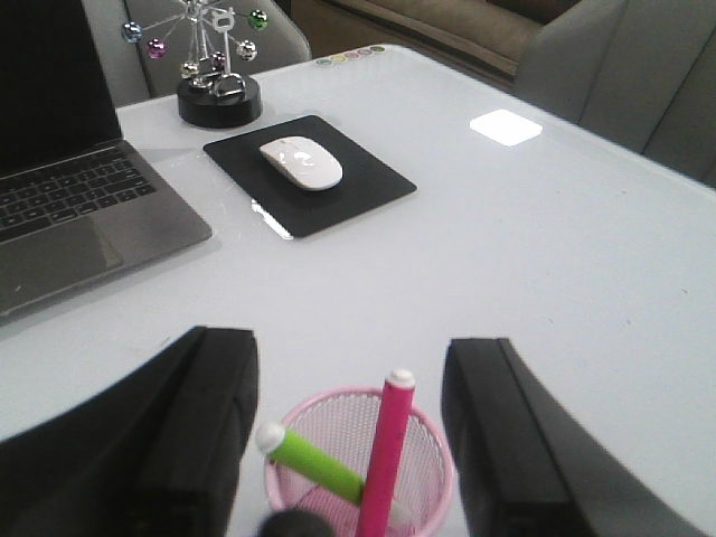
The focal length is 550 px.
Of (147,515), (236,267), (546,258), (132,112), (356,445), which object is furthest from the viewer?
(132,112)

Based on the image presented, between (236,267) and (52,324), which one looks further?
(236,267)

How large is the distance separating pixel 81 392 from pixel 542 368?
0.346 meters

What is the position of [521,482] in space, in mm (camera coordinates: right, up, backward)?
(22, -33, -76)

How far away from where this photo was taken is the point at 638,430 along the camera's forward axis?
1.305 feet

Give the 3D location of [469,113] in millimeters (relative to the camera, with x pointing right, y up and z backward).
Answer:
(154, 182, -769)

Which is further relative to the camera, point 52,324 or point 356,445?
point 52,324

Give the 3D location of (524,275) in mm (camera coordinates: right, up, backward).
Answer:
(154, -30, -514)

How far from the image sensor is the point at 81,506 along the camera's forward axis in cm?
6.8

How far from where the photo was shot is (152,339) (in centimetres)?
43.6

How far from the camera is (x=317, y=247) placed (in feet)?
1.739

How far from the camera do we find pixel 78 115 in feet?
1.982

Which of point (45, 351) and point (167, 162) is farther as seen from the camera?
point (167, 162)

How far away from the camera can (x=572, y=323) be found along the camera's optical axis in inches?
18.60

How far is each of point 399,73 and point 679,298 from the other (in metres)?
0.530

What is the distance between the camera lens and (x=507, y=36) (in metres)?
1.273

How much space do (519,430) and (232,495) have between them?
4.9cm

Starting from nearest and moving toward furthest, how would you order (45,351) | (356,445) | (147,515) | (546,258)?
(147,515)
(356,445)
(45,351)
(546,258)

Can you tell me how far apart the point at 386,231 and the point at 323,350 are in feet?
0.542

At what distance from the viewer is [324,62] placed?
881 millimetres

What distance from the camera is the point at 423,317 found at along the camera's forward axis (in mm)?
469

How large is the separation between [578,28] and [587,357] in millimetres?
675

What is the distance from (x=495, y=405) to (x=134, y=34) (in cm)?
66.9
